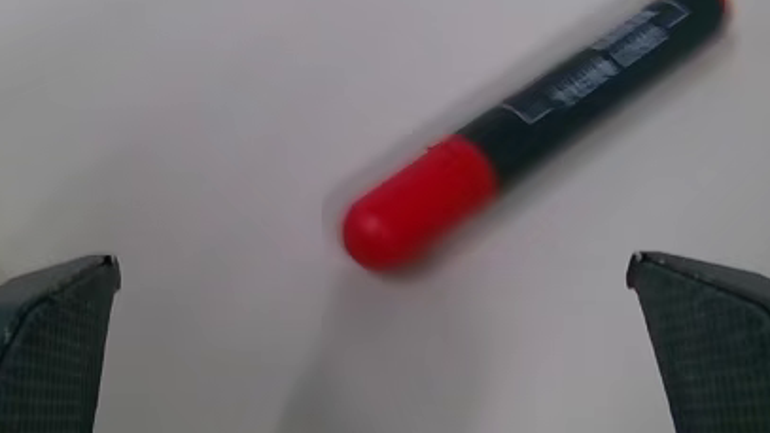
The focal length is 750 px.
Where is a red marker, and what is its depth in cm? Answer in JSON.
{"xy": [394, 224], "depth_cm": 15.2}
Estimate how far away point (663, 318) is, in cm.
9.5
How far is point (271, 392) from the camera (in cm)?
13.8
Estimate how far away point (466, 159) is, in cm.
15.8
